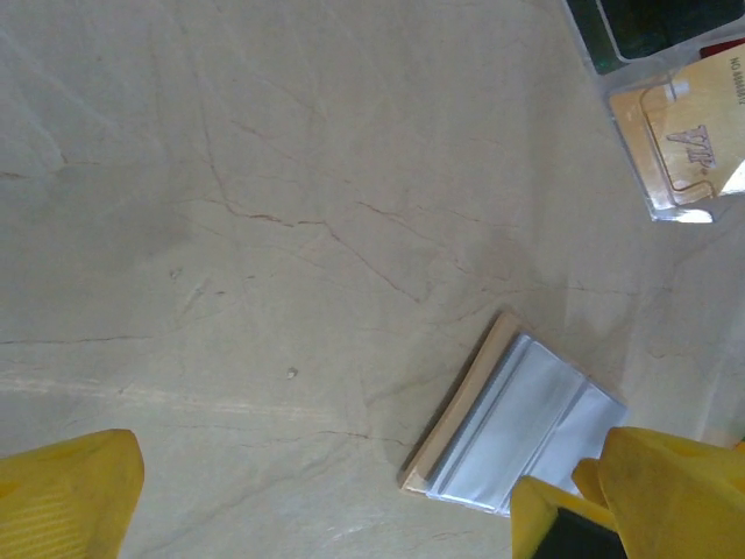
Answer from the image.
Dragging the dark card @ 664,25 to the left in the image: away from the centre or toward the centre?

toward the centre

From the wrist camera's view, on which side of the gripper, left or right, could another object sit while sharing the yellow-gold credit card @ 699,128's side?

right

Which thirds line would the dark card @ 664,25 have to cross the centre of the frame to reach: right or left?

left

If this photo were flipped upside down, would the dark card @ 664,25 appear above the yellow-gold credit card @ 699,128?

no

